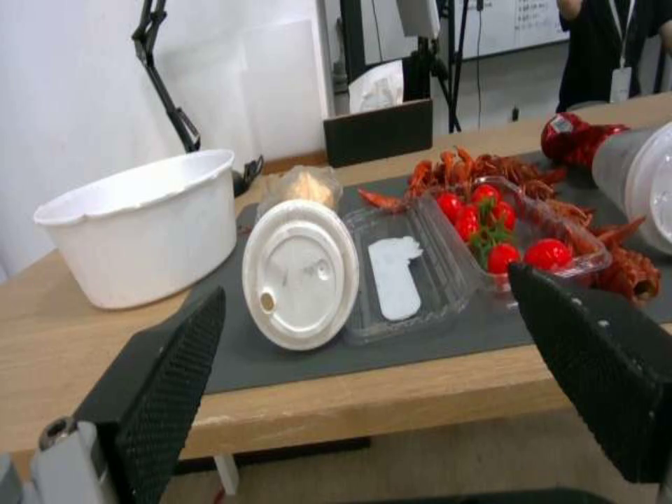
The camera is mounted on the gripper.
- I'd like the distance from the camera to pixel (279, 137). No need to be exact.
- 803mm.
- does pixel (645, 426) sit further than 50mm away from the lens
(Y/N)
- Y.
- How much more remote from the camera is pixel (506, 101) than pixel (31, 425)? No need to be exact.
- 2364mm.
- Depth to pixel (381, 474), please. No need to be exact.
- 1013mm.
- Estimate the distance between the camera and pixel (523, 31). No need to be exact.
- 2398mm.
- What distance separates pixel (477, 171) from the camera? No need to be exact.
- 477mm.
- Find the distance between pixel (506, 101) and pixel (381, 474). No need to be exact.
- 2449mm.
